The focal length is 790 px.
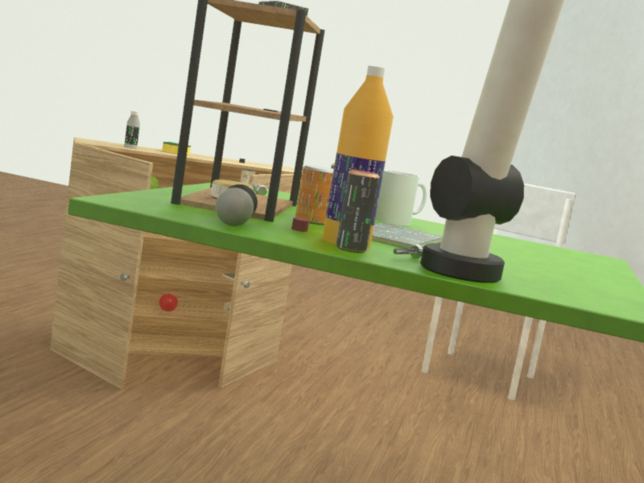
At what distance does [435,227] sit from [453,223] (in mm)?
569

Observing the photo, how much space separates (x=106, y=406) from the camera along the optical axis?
248.5cm

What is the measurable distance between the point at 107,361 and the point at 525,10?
6.503ft

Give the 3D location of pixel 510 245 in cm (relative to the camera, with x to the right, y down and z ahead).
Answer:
(41.5, 1.0, 172.8)

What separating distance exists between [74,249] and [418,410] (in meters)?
1.374

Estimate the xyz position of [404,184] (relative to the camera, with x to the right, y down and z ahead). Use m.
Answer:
(0.183, -0.126, 1.744)

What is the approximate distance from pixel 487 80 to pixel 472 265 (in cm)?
28.6

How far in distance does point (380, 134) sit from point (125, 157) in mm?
1456

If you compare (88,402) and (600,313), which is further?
(88,402)

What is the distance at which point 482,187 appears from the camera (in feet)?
3.983

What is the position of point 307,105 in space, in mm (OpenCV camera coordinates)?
(-31, -300, 1740)

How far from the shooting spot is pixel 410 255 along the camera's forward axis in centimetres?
136.4

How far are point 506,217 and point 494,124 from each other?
0.159 m

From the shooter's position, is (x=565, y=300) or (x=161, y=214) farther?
(x=161, y=214)

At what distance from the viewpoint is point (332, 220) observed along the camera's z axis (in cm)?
137.3

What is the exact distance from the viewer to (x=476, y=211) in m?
1.229

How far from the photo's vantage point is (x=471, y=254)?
49.29 inches

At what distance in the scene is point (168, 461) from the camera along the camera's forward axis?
2195 millimetres

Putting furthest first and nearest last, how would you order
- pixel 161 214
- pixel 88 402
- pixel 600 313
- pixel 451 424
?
pixel 451 424 > pixel 88 402 > pixel 161 214 > pixel 600 313

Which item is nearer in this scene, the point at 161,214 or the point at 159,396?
the point at 161,214

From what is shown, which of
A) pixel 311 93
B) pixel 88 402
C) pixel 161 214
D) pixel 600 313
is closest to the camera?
pixel 600 313

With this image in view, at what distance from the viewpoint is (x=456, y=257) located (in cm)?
123.2

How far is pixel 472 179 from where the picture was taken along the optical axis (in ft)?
3.947
